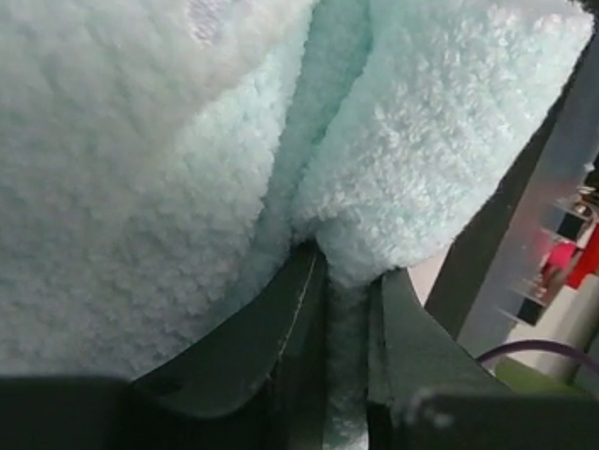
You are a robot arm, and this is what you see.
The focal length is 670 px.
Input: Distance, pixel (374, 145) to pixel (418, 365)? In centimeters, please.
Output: roughly 5 cm
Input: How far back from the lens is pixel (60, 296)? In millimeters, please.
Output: It's 95 mm away.
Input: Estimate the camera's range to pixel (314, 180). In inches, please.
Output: About 5 in from the camera.
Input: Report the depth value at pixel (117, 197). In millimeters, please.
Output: It's roughly 90 mm from the lens.
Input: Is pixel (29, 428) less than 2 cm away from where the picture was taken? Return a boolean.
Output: False
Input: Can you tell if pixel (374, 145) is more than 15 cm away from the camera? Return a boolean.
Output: False
